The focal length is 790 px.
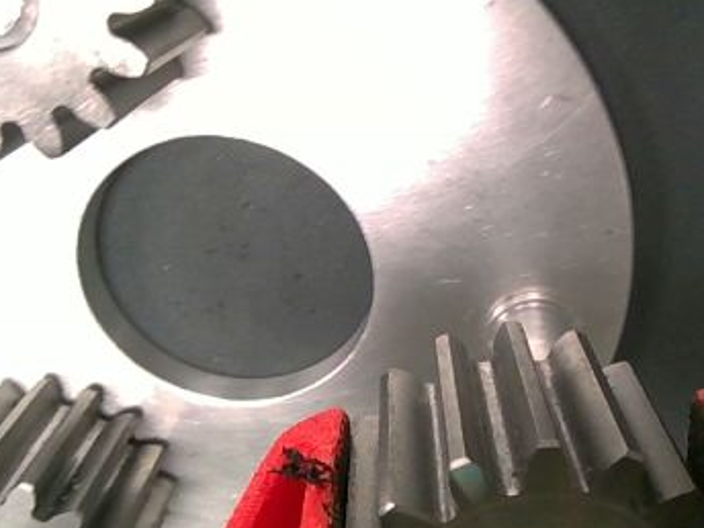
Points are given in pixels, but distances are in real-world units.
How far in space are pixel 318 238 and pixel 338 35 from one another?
0.120 feet

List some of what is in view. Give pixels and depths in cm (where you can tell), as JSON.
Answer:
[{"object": "round silver plate", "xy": [469, 123], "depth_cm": 12.1}, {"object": "short bare peg", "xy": [524, 308]}]

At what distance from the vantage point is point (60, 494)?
133 millimetres

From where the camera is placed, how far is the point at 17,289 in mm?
143

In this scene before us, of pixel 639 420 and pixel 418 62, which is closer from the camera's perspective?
pixel 639 420

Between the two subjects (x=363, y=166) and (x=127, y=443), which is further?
(x=127, y=443)

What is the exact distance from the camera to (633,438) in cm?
8.1

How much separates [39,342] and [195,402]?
1.13 inches

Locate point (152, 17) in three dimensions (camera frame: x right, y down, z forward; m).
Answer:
(-0.026, -0.033, 0.106)

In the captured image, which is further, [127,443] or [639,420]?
[127,443]

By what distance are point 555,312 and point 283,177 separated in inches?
2.03

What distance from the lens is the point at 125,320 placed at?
0.15 m

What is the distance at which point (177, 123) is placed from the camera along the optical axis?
12.7cm

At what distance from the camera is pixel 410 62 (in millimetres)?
118

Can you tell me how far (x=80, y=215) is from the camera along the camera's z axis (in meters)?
0.14

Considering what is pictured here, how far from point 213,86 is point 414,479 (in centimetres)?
6.9

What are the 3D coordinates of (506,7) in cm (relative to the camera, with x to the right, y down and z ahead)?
(2.3, -3.8, 11.3)

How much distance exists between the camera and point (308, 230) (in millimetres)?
138
